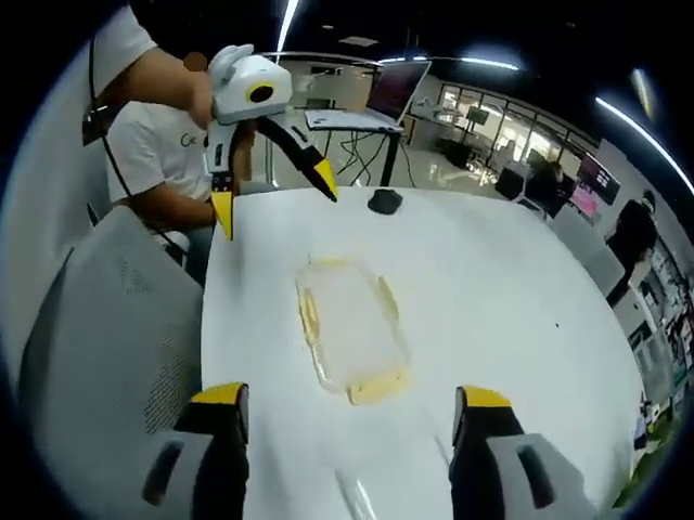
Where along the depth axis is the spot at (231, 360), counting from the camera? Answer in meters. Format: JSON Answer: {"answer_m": 0.212}
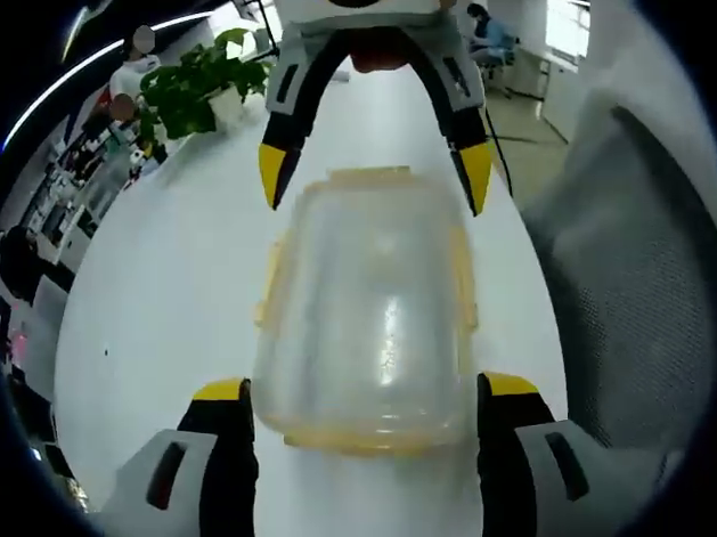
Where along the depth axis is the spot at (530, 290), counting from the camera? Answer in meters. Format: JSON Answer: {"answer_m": 0.176}
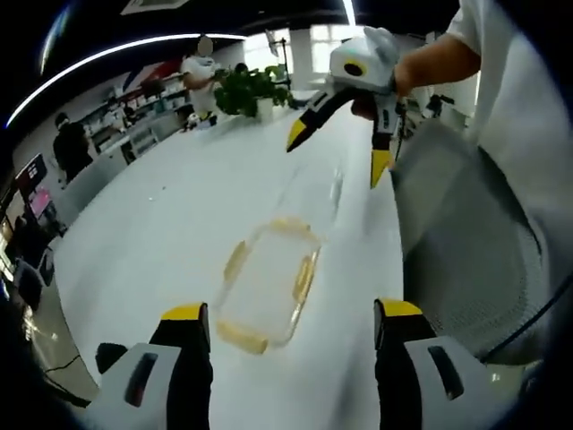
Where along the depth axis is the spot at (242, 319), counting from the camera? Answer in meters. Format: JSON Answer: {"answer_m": 0.206}
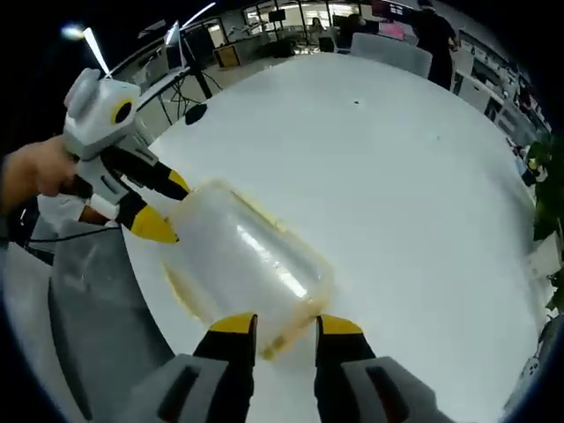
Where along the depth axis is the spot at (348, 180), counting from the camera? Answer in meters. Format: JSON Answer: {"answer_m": 0.253}
